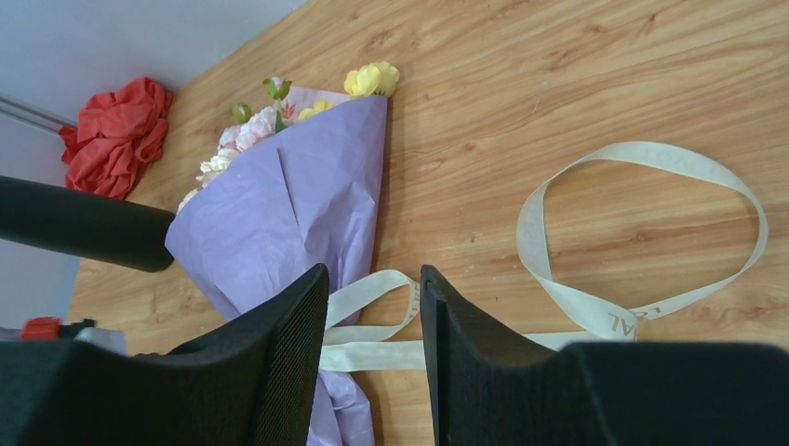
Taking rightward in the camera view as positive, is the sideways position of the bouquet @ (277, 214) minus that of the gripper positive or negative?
Negative

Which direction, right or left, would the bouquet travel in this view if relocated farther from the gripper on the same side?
Left

